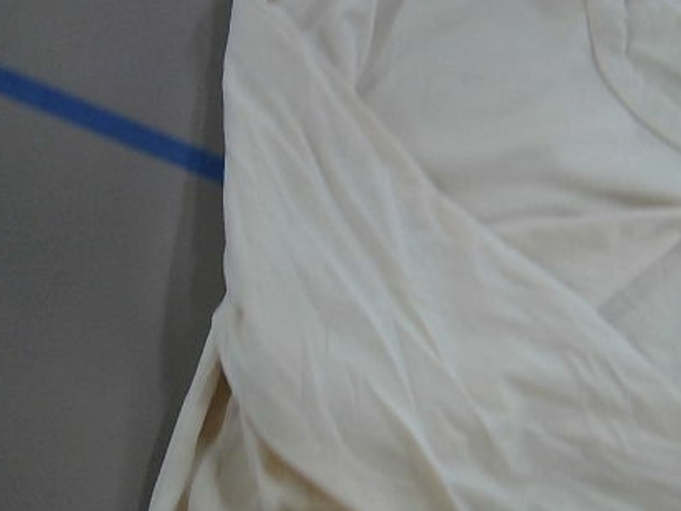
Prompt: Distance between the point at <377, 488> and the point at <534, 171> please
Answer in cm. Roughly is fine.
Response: 15

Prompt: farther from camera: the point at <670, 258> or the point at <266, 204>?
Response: point at <670, 258>

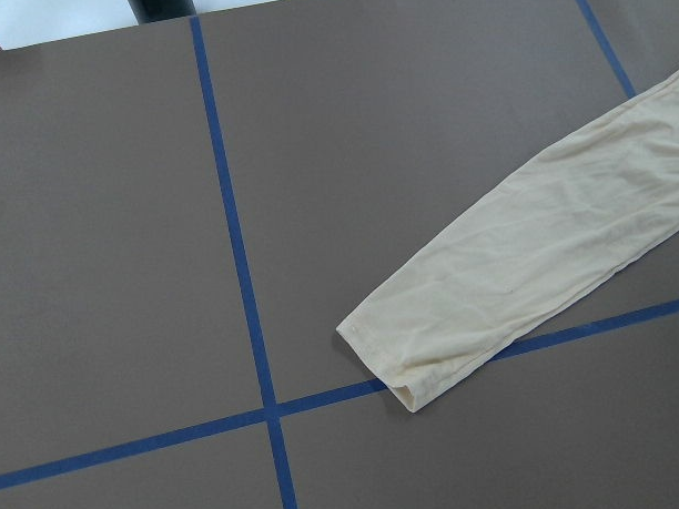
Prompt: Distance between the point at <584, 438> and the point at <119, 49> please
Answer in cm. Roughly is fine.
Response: 55

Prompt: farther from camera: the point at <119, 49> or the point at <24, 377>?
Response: point at <119, 49>

